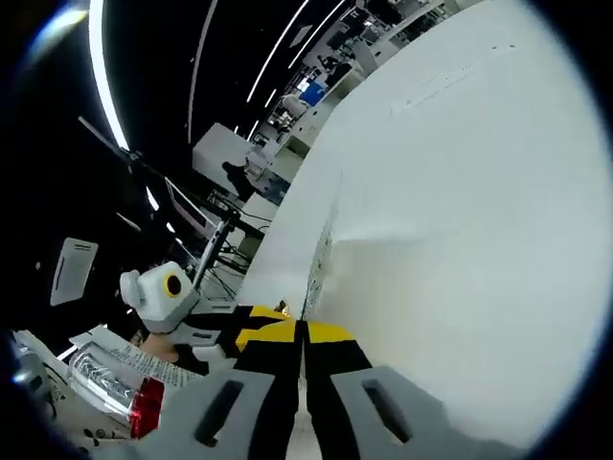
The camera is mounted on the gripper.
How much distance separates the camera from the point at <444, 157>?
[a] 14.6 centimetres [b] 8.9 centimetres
[a] 14.6 centimetres
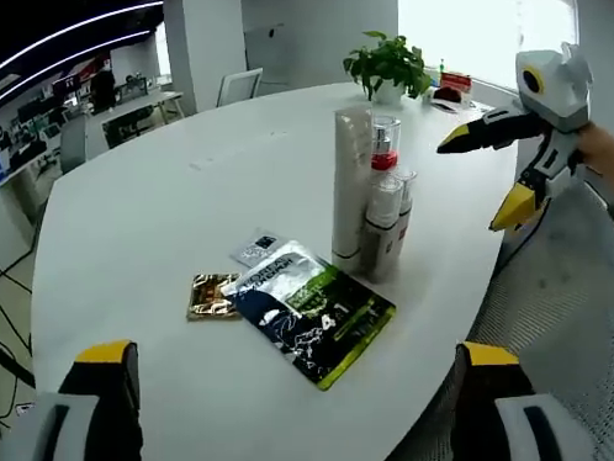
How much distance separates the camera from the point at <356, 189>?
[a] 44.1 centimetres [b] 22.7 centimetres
[b] 22.7 centimetres
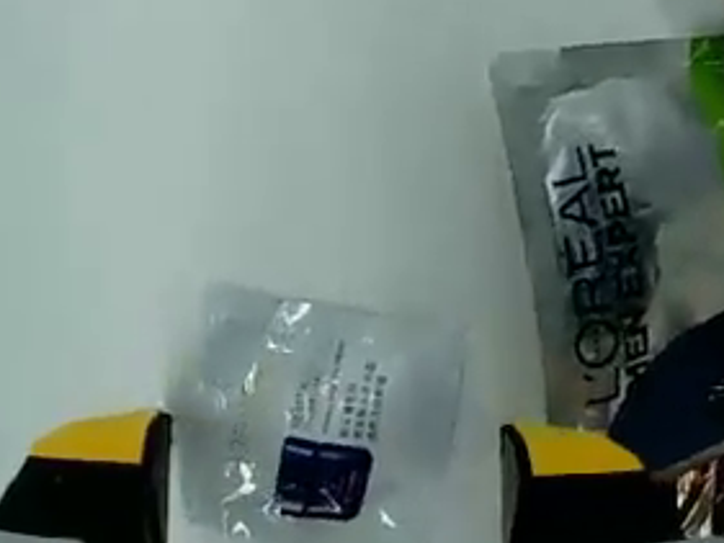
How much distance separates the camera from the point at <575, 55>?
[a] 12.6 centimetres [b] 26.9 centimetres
[a] 12.6 centimetres
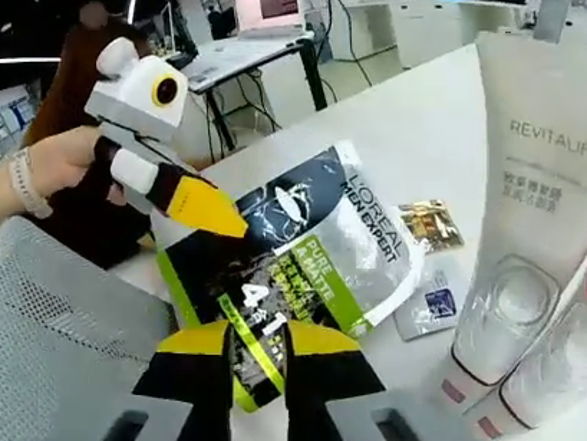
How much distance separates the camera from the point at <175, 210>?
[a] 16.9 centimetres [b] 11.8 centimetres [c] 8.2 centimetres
[a] 16.9 centimetres
